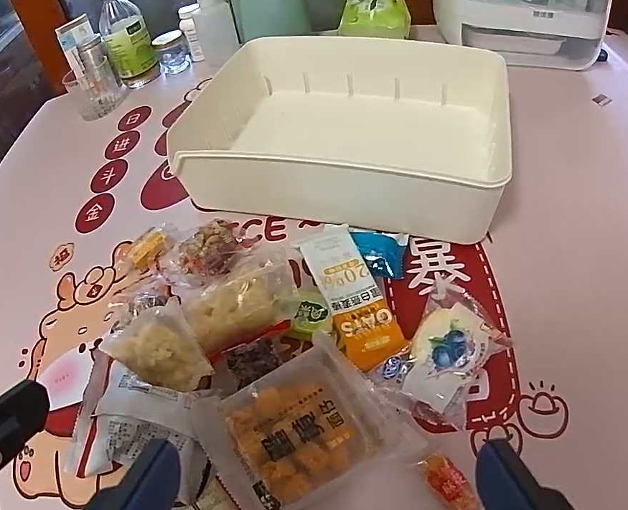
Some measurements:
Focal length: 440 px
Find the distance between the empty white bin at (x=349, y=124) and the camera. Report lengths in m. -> about 0.517 m
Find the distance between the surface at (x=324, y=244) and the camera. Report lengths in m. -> about 0.354 m
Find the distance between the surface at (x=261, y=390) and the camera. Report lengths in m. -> about 0.276 m
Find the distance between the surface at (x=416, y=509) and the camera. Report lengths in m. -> about 0.254 m
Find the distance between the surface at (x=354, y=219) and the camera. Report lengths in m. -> about 0.399 m
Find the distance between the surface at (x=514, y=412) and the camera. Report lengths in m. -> about 0.287 m
